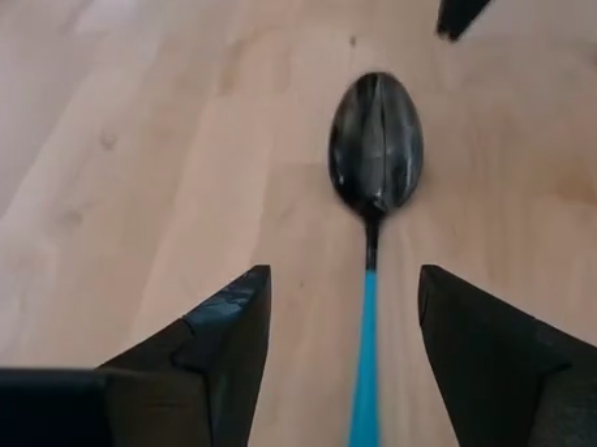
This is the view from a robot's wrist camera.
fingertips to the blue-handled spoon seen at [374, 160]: right: 2 cm; up: 2 cm; forward: 8 cm
